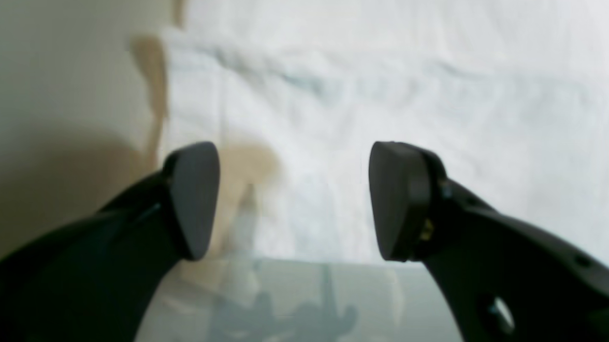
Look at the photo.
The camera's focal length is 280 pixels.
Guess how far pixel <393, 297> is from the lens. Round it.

16 cm.

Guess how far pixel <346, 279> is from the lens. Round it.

16 cm.

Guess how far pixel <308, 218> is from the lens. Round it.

16 cm.

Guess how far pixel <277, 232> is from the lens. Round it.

16 cm.

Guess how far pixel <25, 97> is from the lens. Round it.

16 cm.

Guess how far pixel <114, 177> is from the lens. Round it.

16 cm.

